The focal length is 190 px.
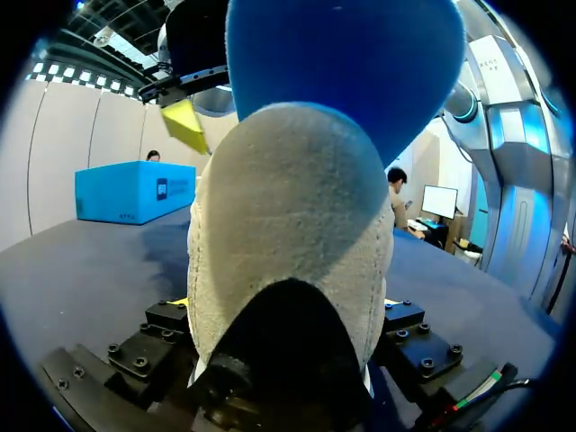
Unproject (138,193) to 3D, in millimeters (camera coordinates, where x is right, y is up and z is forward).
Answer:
(-315, 58, 312)

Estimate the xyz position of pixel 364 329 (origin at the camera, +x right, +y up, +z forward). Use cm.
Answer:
(2.8, -4.0, 5.7)

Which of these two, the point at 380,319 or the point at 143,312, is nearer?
the point at 380,319

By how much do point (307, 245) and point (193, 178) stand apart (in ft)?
2.306

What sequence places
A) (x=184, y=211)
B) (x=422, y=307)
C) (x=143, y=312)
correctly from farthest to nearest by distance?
(x=184, y=211), (x=422, y=307), (x=143, y=312)

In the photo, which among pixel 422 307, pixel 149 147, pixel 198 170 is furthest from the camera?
pixel 198 170

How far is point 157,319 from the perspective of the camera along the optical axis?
6.6cm

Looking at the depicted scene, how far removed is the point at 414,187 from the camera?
6.973 feet

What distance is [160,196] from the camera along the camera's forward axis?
1.349ft

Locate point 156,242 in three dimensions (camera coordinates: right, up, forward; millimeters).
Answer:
(-207, -35, 250)

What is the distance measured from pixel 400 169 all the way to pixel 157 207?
1.991 m

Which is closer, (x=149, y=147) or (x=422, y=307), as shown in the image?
(x=422, y=307)

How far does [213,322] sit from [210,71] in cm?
18.8

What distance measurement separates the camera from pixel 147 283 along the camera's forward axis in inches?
5.71

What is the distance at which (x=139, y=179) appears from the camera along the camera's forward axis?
309 millimetres

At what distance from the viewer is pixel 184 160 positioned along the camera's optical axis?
2.337 meters

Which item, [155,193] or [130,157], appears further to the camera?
[130,157]

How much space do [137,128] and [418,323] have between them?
109.96 inches

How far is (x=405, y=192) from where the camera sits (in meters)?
2.091

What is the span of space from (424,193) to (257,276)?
2889mm

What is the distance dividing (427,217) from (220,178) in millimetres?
2884

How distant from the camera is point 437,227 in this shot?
5.644 ft

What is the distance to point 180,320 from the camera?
0.068 m
